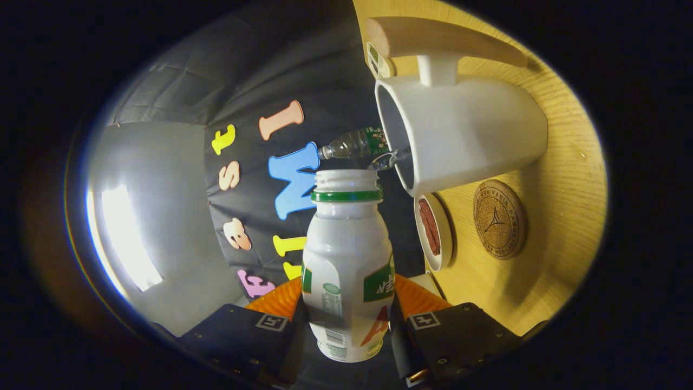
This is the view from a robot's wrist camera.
* **proximity winner the white juice bottle at column 346, row 260 vs the surface at column 285, row 259:** the white juice bottle at column 346, row 260
* **the surface at column 376, row 277-the surface at column 261, row 114 closer to camera:** the surface at column 376, row 277
* **depth reading for the surface at column 283, row 152:** 78.4 centimeters
* **nearer the camera, the surface at column 298, row 103 or the surface at column 356, row 238:** the surface at column 356, row 238
